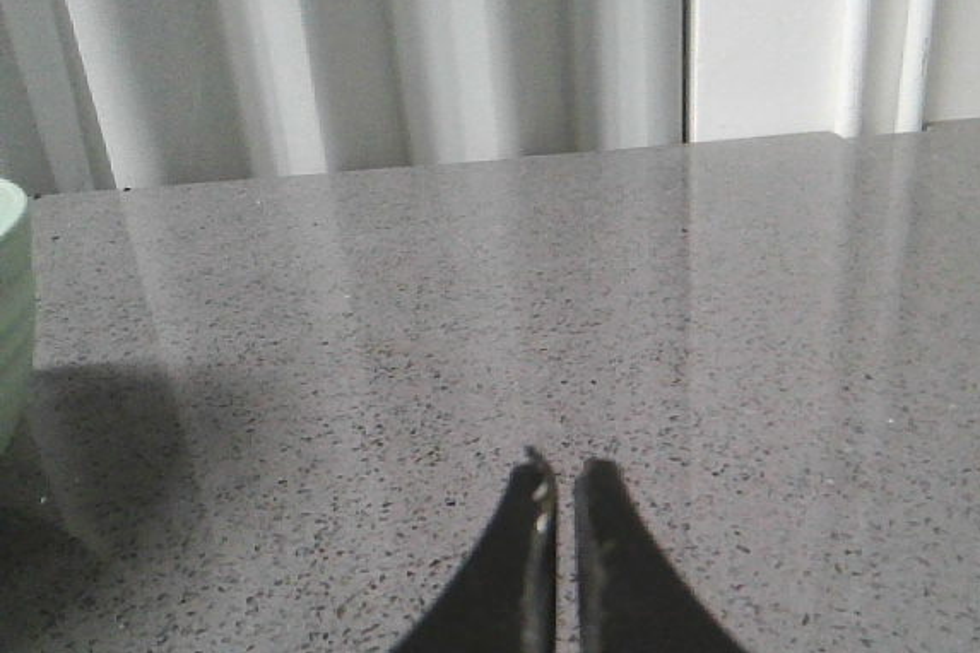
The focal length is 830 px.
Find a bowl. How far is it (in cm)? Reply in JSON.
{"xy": [11, 311], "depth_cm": 23.8}
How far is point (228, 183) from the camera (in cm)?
63.5
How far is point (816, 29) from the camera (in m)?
0.634
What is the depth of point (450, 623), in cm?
7.6
